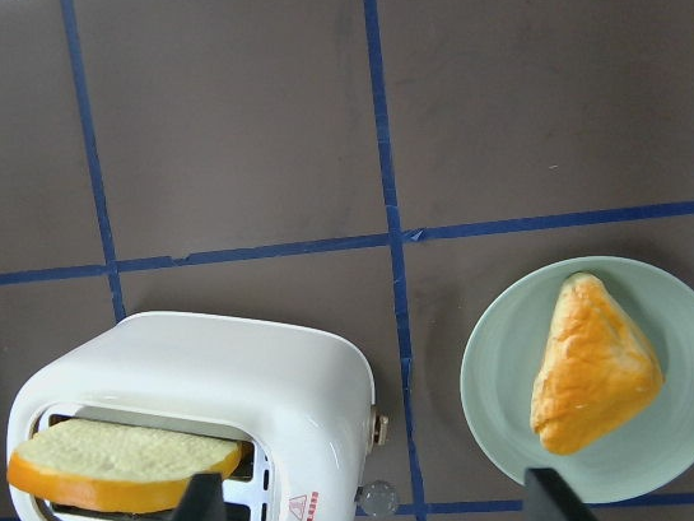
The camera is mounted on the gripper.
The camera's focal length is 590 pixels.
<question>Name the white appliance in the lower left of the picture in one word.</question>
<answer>Toaster</answer>
<question>From where the camera sits, does the spot at (414, 206) lie nearer than the spot at (226, 443)?</question>
<answer>nope</answer>
<question>Tell me how far into the scene the spot at (33, 212) sits, measured from the camera.</question>
<answer>0.507 metres</answer>
<question>How much distance separates the camera from the spot @ (381, 427)?</question>
<answer>0.458 metres</answer>
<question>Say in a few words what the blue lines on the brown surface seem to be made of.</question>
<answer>Blue adhesive tape</answer>
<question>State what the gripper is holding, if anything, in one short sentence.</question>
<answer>The gripper is open and not holding anything.</answer>
<question>Roughly how far is the spot @ (381, 427) from the spot at (495, 47) in the actual scene?</question>
<answer>0.301 metres</answer>
